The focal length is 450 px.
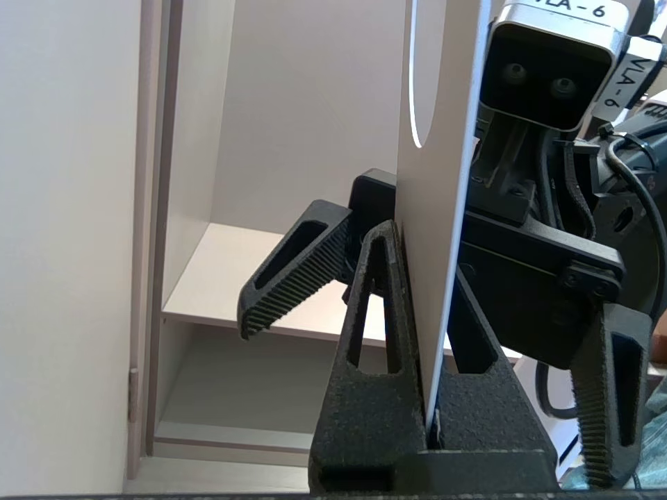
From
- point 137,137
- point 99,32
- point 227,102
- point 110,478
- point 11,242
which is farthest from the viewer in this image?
point 227,102

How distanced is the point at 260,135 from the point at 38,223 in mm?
811

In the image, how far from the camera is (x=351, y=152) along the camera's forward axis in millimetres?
1234

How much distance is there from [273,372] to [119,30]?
93.9cm

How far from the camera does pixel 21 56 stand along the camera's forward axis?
14.76 inches

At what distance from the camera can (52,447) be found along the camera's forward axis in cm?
56.7

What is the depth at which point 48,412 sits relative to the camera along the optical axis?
0.54m

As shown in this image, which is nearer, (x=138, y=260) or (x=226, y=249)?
(x=138, y=260)

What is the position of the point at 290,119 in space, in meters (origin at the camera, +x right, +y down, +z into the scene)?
(-0.109, -0.342, 1.188)

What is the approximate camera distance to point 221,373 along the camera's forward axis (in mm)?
1209

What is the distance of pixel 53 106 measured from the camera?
0.44 metres

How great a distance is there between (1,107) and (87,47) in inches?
6.07

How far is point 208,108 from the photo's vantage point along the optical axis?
101.3 cm

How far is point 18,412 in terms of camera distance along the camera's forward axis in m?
0.47

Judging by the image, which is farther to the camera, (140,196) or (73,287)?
(140,196)

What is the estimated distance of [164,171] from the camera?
2.554ft

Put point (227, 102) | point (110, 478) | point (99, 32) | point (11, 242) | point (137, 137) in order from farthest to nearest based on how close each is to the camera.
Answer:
point (227, 102), point (110, 478), point (137, 137), point (99, 32), point (11, 242)

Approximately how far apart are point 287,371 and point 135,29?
94.1 cm

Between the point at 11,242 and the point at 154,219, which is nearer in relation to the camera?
the point at 11,242

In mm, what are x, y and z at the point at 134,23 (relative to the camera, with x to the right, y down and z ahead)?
(-255, -292, 594)

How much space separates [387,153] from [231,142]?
419mm

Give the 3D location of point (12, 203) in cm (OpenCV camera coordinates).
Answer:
(-27.4, -4.0, 39.9)

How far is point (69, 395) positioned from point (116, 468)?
0.38m
